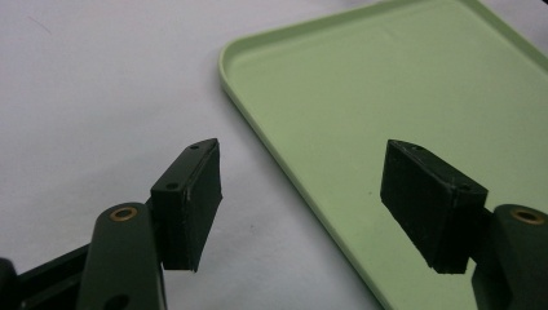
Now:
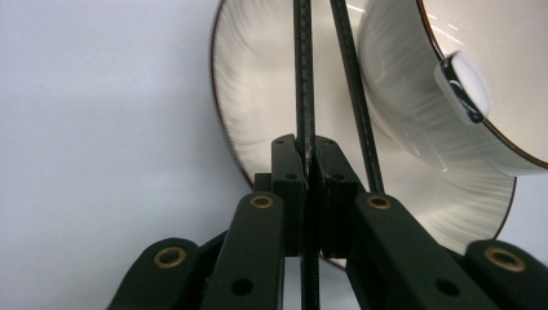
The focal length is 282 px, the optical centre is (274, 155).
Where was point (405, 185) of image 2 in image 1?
out of view
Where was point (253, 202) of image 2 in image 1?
on the gripper
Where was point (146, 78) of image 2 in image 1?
out of view
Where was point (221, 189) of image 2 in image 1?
out of view
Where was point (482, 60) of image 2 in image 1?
out of view
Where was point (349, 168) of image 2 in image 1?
on the gripper
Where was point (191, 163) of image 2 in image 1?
out of view
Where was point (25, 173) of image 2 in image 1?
out of view
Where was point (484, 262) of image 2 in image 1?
on the gripper
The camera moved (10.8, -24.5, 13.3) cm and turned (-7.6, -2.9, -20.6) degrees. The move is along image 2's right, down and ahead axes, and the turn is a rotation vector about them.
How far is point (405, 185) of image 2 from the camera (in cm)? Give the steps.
Same point in image 1: out of view, so can't triangulate
Estimated depth ~ 16.0 cm
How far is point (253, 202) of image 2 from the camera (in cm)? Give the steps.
Same point in image 1: it moves with the camera, so can't triangulate
Estimated depth ~ 7.2 cm
